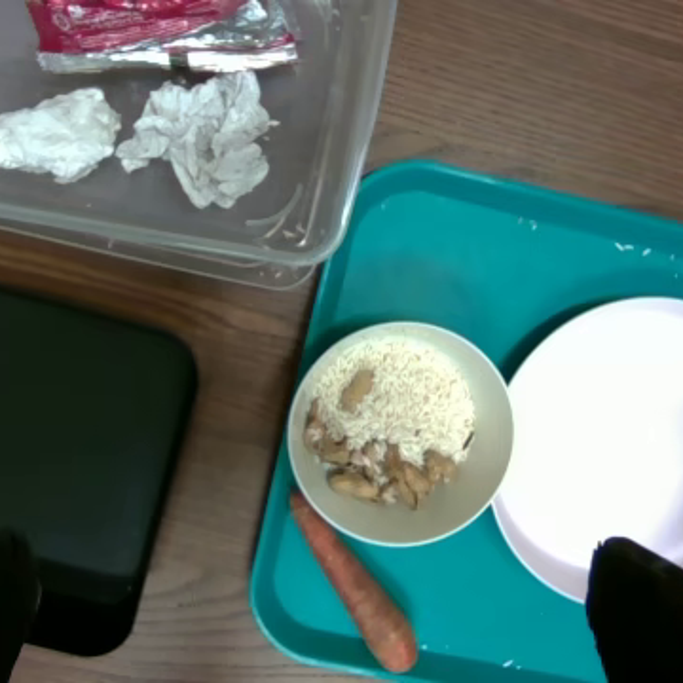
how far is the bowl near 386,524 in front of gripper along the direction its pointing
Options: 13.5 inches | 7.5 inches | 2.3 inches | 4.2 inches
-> 7.5 inches
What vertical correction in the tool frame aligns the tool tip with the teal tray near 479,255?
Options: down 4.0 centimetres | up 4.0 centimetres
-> down 4.0 centimetres
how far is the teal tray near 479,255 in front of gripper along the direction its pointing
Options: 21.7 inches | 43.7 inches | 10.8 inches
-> 10.8 inches
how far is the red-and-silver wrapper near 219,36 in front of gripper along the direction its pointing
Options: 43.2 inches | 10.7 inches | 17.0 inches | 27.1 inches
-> 10.7 inches
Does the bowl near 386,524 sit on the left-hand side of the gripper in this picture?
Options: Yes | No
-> No
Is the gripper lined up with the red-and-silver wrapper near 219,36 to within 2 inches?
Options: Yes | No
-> No
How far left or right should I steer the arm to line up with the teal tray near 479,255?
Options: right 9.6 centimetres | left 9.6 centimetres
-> right 9.6 centimetres
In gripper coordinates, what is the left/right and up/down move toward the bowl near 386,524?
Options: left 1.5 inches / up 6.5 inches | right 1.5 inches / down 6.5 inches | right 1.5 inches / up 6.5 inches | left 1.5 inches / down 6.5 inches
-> right 1.5 inches / down 6.5 inches
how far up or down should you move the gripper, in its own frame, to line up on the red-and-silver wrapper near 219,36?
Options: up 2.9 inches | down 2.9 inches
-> up 2.9 inches
